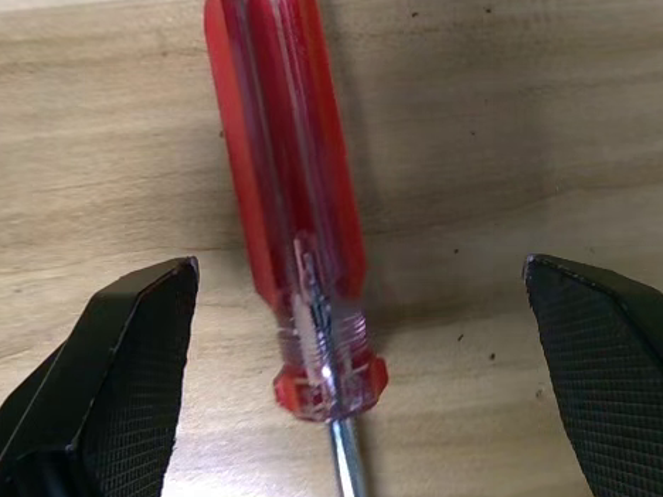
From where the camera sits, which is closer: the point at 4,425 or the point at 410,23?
the point at 4,425

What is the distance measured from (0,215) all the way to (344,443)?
9.0 cm

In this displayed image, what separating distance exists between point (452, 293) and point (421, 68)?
0.168ft

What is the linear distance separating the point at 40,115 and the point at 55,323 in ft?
0.152

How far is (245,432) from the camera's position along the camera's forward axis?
0.124 metres

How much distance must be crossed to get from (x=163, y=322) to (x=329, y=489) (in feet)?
0.210

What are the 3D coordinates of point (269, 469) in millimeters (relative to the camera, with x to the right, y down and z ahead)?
(-14, 49, 125)

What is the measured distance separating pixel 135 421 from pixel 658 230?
119 millimetres

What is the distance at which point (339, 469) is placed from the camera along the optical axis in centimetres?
12.0

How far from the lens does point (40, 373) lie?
6.7cm

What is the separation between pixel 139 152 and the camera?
0.121m

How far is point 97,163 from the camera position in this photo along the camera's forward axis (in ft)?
0.396

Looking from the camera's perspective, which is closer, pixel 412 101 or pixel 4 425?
pixel 4 425

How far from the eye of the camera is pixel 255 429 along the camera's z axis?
124 millimetres

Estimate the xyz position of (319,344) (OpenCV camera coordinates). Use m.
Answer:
(-0.003, 0.018, 0.108)

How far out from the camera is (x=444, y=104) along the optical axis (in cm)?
12.6

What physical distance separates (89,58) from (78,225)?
3.7cm

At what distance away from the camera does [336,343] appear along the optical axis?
10.9cm

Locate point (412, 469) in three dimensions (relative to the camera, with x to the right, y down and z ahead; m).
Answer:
(0.018, 0.050, 0.128)

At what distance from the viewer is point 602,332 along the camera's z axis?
80 mm

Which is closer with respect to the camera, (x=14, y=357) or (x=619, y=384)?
(x=619, y=384)
